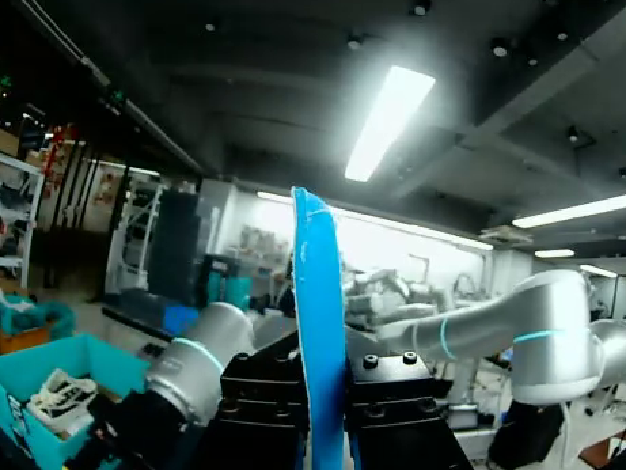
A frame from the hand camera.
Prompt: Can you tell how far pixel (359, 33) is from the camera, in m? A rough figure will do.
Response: approximately 1.7 meters

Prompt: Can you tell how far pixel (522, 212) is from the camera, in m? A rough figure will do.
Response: approximately 3.4 meters

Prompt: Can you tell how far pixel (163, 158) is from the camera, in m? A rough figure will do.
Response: approximately 4.0 meters

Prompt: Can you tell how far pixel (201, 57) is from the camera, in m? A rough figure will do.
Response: approximately 2.2 meters

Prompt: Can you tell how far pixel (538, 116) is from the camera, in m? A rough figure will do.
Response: approximately 1.7 meters

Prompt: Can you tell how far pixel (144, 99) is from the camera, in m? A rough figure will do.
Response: approximately 2.5 meters

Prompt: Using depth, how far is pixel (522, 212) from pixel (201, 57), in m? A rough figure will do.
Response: approximately 4.5 meters

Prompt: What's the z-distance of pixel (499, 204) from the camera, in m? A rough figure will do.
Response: approximately 3.5 meters

